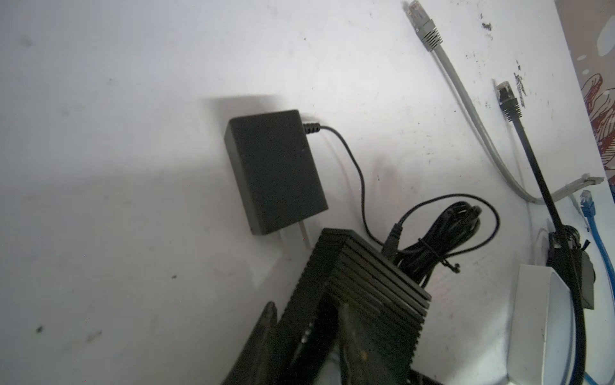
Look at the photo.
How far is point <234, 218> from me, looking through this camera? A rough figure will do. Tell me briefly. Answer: About 4 inches.
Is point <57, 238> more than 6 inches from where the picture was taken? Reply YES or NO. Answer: NO
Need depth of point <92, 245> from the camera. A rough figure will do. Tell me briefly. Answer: Close to 3 inches.
